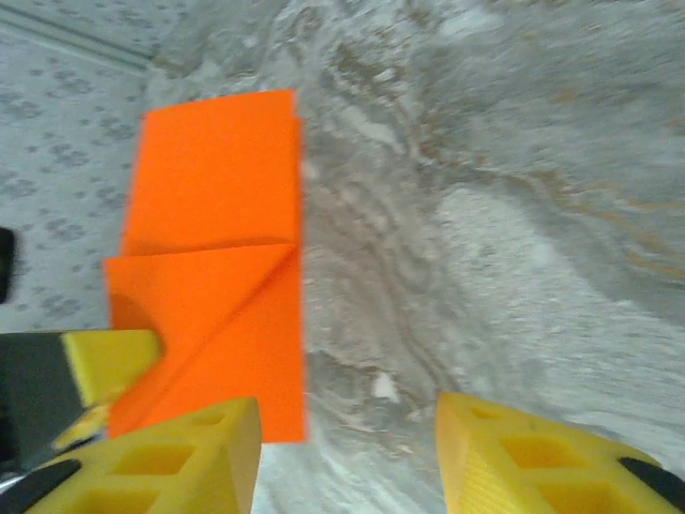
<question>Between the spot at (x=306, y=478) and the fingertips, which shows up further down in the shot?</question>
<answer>In the shot, the spot at (x=306, y=478) appears further down.</answer>
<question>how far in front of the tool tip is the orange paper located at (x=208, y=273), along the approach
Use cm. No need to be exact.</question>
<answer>That'd be 12 centimeters.</answer>
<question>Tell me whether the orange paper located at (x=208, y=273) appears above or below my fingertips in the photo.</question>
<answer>In the photo, the orange paper located at (x=208, y=273) is above the fingertips.</answer>
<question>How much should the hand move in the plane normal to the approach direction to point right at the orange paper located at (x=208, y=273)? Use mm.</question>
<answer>Go 68 millimeters left and 24 millimeters down.</answer>
